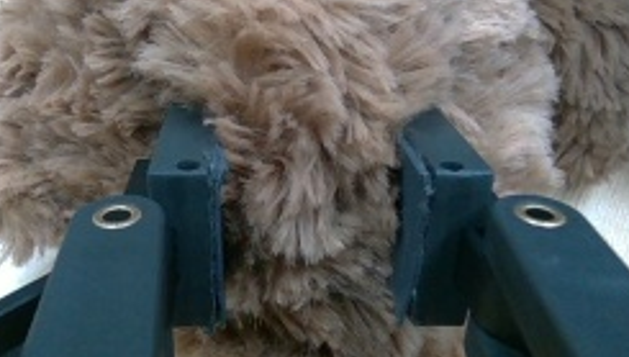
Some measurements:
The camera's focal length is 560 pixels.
1. How far does the camera sit from the surface at <255, 88> in centimeters? Answer in JSON.
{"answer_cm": 9.2}
2. How far does the camera sit from the surface at <196, 65> in centimeters? Answer in JSON.
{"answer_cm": 9.4}
3. How far does the camera sit from the surface at <198, 340> in centimeters? Answer in JSON.
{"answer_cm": 11.3}
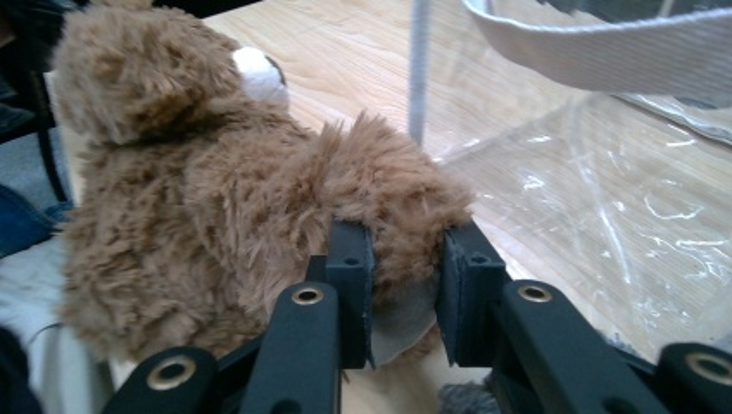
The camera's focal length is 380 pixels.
4. How far does the camera sit from the surface at <620, 287> in centimeters? Answer in JSON.
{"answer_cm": 22.4}
5. How far does the camera sit from the surface at <568, 35> in centimeters? Answer in JSON.
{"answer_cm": 11.9}
6. How far does the camera sit from the surface at <579, 388> in centimeters? Answer in JSON.
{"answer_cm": 4.9}
